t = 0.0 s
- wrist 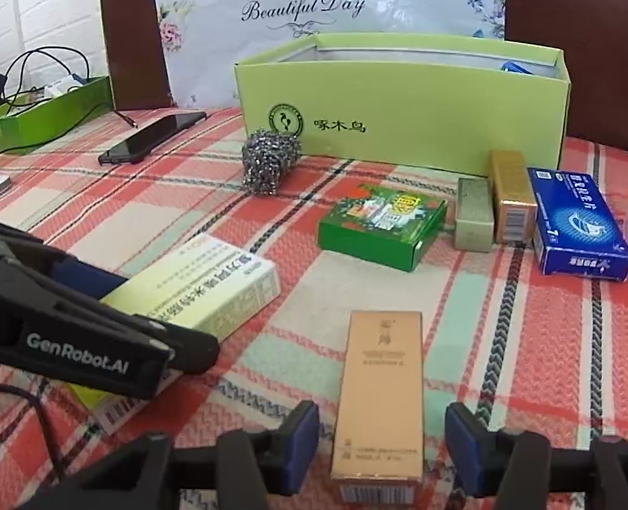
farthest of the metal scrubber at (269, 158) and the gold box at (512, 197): The metal scrubber
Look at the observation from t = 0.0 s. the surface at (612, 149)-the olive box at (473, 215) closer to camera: The olive box at (473, 215)
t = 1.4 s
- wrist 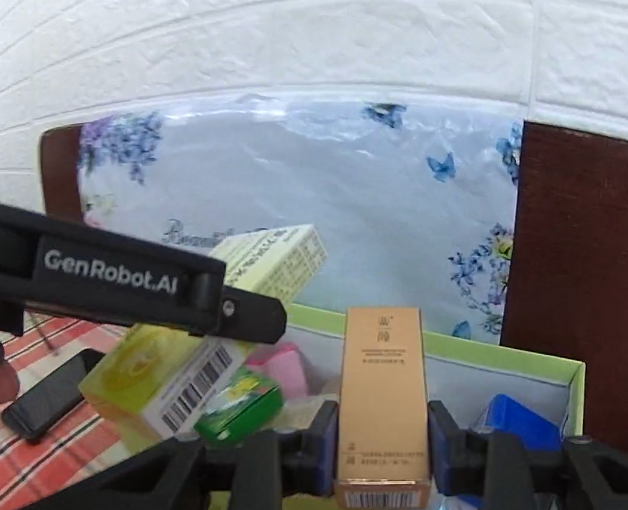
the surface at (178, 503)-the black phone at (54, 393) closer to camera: The surface at (178, 503)
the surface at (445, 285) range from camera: 29.9 centimetres
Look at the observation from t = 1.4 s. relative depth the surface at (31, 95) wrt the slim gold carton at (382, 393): 45.0 centimetres
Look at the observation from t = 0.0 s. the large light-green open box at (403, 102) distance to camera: 32.8 centimetres
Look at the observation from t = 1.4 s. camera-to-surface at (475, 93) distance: 27.4 centimetres
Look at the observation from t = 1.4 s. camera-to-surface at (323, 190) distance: 33.0 centimetres
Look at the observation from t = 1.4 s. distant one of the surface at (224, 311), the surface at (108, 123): The surface at (108, 123)
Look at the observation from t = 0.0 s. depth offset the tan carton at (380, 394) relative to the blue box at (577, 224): -10.0 centimetres
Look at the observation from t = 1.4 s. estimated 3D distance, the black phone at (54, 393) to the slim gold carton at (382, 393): 39.2 centimetres
